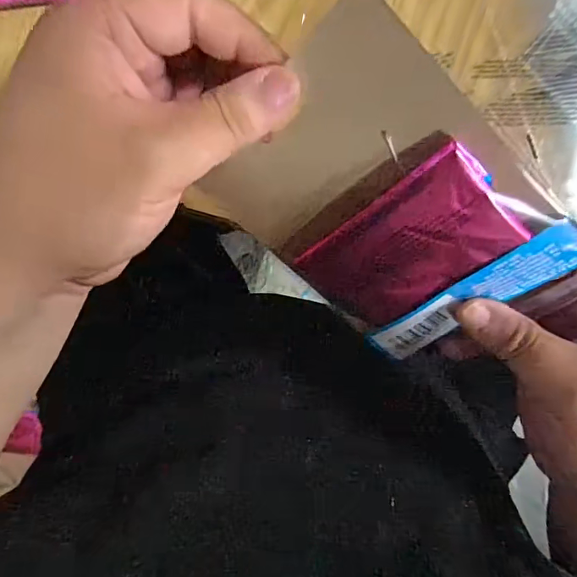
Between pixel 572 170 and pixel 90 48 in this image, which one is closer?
pixel 90 48

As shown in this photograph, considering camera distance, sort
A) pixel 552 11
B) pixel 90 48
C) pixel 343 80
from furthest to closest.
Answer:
1. pixel 552 11
2. pixel 343 80
3. pixel 90 48

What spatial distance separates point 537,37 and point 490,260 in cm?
16.1

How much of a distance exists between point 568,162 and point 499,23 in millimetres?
90

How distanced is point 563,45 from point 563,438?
0.224m

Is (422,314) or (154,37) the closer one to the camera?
(154,37)

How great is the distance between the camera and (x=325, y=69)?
180 mm

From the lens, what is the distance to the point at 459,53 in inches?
10.99

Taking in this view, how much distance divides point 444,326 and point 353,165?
3.84 inches

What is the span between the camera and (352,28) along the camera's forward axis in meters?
0.166

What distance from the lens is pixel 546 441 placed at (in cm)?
22.5

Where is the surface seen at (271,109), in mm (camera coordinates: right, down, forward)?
(-7, -67, 180)

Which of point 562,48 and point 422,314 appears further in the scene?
point 562,48

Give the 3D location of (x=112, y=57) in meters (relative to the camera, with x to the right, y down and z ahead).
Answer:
(-0.060, -0.079, 0.165)

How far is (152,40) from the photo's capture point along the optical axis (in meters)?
0.174

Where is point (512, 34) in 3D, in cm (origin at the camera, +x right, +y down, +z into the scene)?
(13.0, -14.8, 28.1)

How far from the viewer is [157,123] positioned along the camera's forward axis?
165mm

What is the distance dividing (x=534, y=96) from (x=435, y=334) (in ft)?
0.512

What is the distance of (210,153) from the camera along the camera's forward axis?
175 mm

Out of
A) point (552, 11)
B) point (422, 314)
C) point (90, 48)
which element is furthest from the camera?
point (552, 11)

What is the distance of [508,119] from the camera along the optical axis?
0.927 feet

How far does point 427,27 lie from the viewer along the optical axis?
278mm

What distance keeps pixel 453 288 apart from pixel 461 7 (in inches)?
6.81
